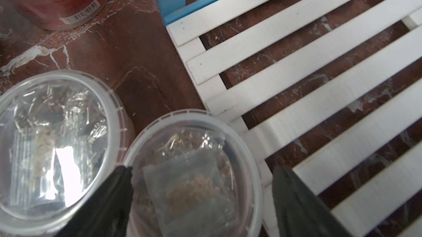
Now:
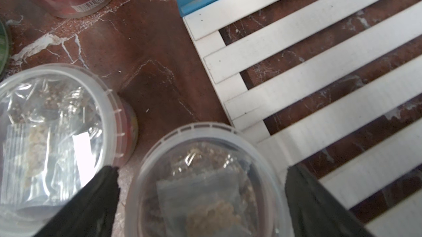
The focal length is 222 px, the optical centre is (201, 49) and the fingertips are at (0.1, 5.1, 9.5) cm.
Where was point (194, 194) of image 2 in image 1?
[177, 173]
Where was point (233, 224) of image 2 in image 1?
[213, 195]
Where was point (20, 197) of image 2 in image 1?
[29, 197]
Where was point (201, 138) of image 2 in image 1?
[180, 123]
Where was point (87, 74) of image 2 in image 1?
[89, 78]
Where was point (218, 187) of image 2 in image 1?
[198, 165]
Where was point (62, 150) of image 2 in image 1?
[68, 148]
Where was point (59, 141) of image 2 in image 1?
[65, 141]
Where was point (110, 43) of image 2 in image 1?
[98, 52]
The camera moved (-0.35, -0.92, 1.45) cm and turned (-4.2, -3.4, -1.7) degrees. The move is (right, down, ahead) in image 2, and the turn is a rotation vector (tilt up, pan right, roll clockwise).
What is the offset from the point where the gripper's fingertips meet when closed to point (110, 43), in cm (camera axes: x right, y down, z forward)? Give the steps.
Same point in image 1: (98, 52)
Lens distortion: small
Corrected for the turn = (98, 52) rotated by (4.2, 3.4, 1.7) degrees = (114, 33)
Parallax in y = 33 − 43 = -10 px
Pixels from centre = 33 − 49 = -16 px
Depth = (focal length × move down − pixels from centre × move ahead) ÷ parallax = (222 × (-0.92) − (-16) × 1.45) ÷ (-10) = (-204.24 − (-23.2)) ÷ (-10) = -181.04 ÷ (-10) = 18.1 cm
Right of the camera = (x − centre x) × depth ÷ focal length = (110 − 201) × 18.1 ÷ 222 = -7.4 cm
Down from the camera = (y − centre y) × depth ÷ focal length = (43 − 49) × 18.1 ÷ 222 = -0.5 cm
Offset = (right, down, depth) − fingertips = (-7.4, -0.5, 18.1) − (0.1, 5.1, 9.5) = (-7.5, -5.6, 8.6) cm
Between the fingers? no
